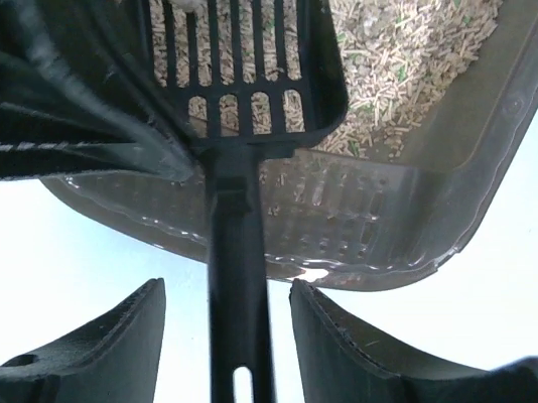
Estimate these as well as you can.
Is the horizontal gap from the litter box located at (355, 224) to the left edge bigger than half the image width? yes
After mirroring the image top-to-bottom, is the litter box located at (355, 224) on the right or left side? right
